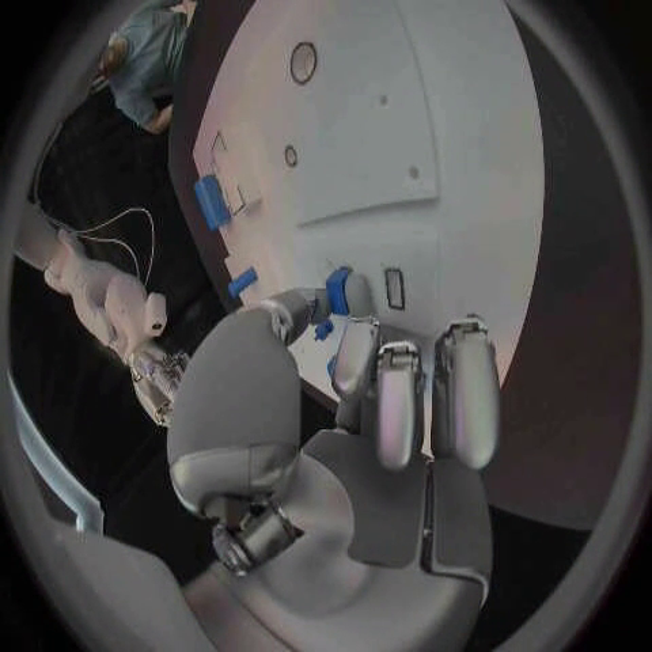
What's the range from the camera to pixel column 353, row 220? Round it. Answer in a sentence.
It's 11 centimeters away.
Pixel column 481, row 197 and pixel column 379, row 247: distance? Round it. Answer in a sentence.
They're about 6 centimeters apart.
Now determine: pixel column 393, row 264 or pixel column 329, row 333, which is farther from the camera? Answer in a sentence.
I think pixel column 329, row 333.
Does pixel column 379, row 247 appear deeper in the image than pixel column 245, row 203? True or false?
False
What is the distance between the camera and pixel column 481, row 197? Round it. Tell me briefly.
6 centimeters.
